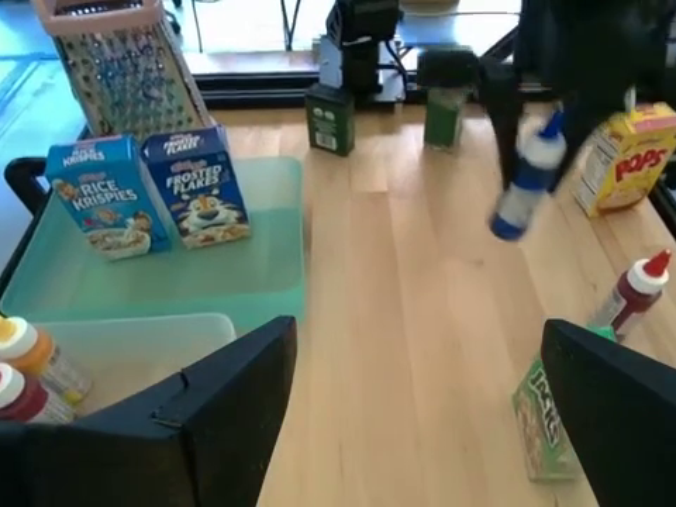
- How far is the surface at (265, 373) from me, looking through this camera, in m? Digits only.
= 0.086
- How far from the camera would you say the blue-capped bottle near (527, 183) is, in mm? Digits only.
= 321
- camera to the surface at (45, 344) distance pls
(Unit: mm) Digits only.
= 361
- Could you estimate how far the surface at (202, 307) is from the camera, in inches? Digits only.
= 16.8
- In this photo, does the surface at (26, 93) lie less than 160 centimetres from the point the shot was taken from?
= no
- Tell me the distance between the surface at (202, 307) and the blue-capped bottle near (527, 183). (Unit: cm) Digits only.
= 29.8
